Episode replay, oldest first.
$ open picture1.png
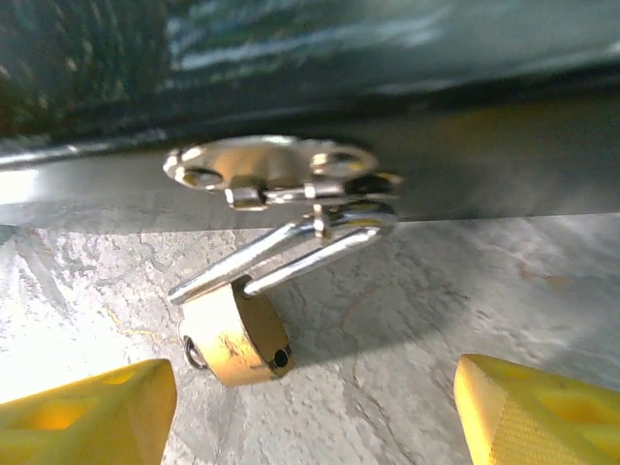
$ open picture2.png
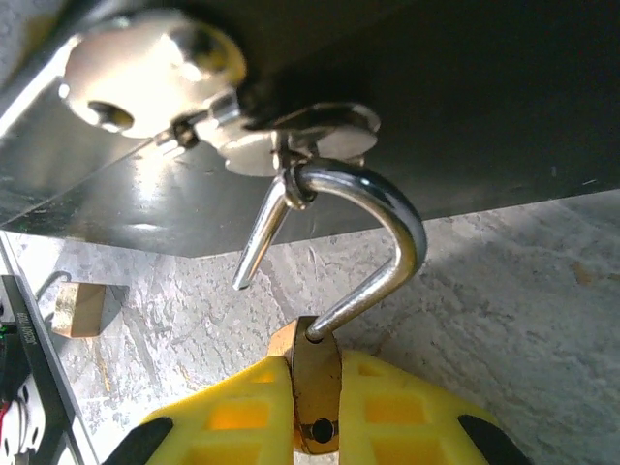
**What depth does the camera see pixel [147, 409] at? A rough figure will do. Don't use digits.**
Seven inches

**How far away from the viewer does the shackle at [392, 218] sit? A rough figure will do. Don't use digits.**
Two inches

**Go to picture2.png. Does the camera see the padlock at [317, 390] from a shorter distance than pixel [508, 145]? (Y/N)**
N

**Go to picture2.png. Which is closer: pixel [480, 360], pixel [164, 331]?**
Pixel [480, 360]

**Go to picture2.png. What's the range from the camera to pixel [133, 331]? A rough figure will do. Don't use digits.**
Seven inches

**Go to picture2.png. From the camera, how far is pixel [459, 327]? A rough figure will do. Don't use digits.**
Three inches

